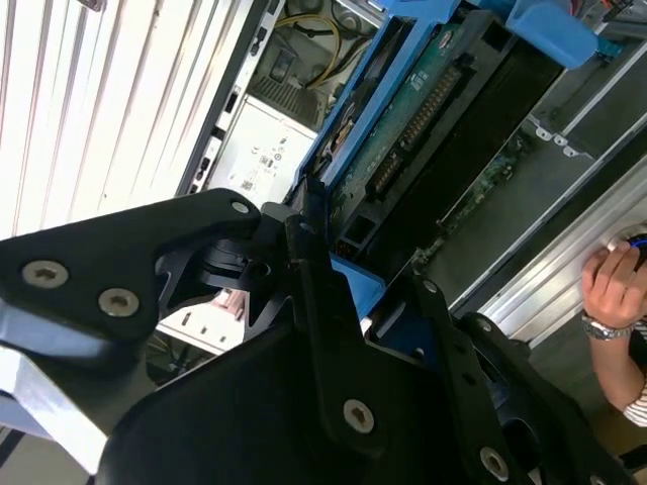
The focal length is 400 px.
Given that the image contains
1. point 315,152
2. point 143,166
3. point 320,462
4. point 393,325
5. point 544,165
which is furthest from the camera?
point 143,166

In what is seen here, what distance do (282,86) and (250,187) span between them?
4.86 inches

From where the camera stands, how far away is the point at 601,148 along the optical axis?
0.37 m

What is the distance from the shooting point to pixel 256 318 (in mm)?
109

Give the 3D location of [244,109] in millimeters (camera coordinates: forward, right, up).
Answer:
(374, -73, 121)

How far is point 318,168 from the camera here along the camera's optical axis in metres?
0.19

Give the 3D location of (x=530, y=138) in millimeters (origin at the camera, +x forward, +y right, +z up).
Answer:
(504, 264, 127)

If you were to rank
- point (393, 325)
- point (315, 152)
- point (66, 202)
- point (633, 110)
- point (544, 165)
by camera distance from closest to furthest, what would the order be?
point (393, 325) < point (315, 152) < point (633, 110) < point (544, 165) < point (66, 202)

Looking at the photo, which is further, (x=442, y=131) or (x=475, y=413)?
(x=442, y=131)

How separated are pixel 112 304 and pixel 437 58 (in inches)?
4.20

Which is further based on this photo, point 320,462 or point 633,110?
point 633,110

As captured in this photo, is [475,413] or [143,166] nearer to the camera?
[475,413]

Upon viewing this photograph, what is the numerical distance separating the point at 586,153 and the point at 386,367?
390 mm

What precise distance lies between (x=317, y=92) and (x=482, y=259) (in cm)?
28.6

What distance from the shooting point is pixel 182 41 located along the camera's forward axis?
49.4cm

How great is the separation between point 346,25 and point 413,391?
0.47 metres

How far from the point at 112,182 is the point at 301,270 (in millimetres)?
607

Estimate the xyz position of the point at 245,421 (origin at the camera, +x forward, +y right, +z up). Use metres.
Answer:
(0.064, -0.012, -0.029)

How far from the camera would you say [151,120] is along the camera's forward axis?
550 millimetres

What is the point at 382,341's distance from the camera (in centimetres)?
12.7

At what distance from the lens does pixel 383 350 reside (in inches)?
3.73

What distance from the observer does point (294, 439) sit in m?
0.06

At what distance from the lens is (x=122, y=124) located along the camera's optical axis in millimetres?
555
